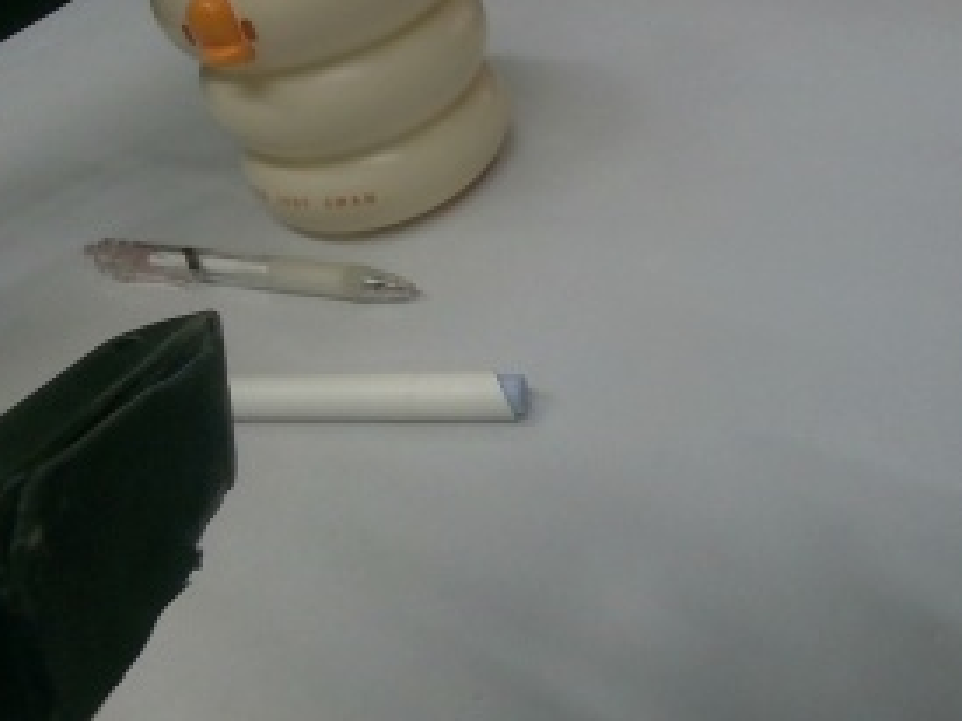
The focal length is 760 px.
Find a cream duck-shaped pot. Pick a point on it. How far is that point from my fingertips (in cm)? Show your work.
Where the fingertips would meet: at (583, 358), depth: about 11.2 cm
Cream duck-shaped pot: at (327, 22), depth: about 21.6 cm
Ahead = object depth - fingertip depth = 21.6 - 11.2 = 10.4 cm
Right of the fingertips: about -6.4 cm
Down from the fingertips: about -8.8 cm
Straight-line distance = sqrt(ahead^2 + right^2 + down^2) = sqrt(10.4^2 + (-6.4)^2 + (-8.8)^2) = 15.1 cm
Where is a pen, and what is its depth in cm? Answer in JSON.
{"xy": [131, 260], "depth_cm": 29.1}
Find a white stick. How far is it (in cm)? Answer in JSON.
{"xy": [369, 397], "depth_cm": 20.5}
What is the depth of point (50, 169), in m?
0.38
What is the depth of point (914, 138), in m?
0.25
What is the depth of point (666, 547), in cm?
16.7
